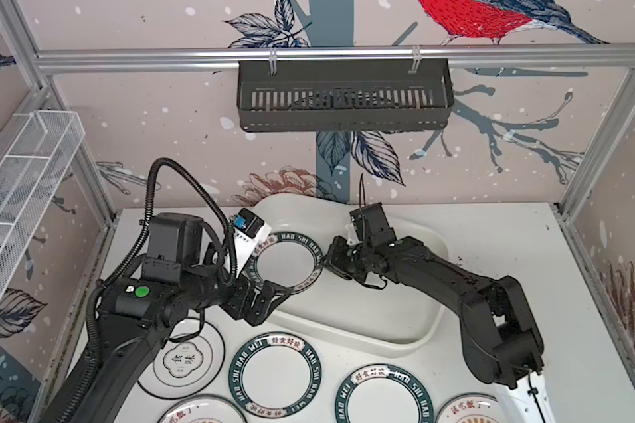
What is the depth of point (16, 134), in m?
0.867
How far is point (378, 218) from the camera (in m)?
0.885
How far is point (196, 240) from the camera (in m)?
0.609
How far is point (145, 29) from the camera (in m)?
0.925
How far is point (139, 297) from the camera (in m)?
0.538
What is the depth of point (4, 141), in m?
0.858
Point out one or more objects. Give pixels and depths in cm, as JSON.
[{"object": "black hanging wire basket", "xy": [300, 95], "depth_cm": 108.0}]
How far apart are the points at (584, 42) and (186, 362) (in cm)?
100.7
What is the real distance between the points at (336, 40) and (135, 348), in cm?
73.1
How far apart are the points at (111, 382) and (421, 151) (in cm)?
90.1
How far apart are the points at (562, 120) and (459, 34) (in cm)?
32.9
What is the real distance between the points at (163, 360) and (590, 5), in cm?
105.9
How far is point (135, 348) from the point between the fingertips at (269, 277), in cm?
30.2
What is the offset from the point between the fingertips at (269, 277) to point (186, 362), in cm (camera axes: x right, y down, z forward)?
-18.3, 18.1, 19.1
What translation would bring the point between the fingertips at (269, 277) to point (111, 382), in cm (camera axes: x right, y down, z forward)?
-12.7, 8.7, -30.0
